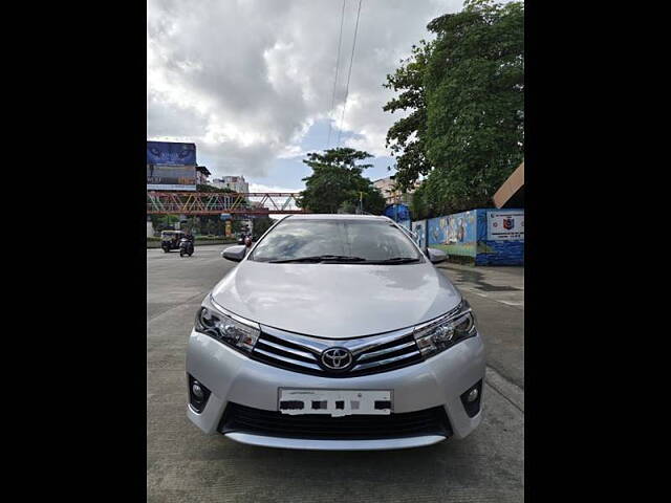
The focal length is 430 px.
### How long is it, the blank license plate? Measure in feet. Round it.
2

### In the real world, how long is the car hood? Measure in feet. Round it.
5

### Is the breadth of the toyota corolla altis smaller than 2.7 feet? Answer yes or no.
no

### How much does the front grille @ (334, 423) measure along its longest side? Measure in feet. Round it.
4

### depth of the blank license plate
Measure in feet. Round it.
7

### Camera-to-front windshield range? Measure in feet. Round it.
12

